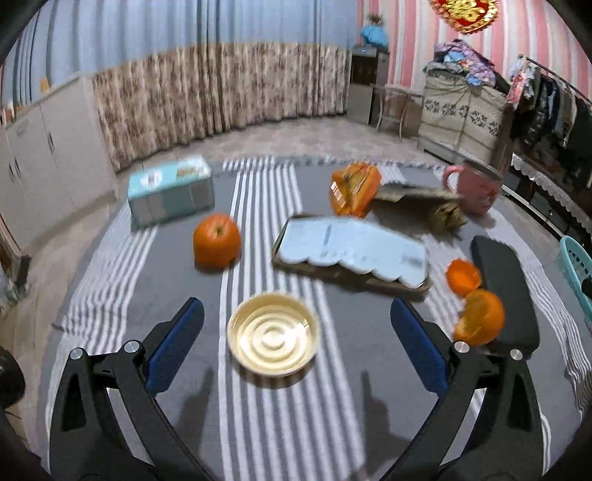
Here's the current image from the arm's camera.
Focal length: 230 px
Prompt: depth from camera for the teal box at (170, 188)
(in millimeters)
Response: It's about 229 mm away.

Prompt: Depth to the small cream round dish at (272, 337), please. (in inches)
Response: 5.6 in.

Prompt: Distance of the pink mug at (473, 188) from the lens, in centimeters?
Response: The pink mug at (473, 188) sits about 25.1 cm away.

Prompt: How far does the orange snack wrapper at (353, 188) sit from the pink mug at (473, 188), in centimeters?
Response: roughly 18.8 cm

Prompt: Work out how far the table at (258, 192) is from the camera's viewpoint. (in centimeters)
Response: The table at (258, 192) sits about 29.6 cm away.

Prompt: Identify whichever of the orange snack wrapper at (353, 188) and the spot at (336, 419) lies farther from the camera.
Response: The orange snack wrapper at (353, 188) lies farther out.

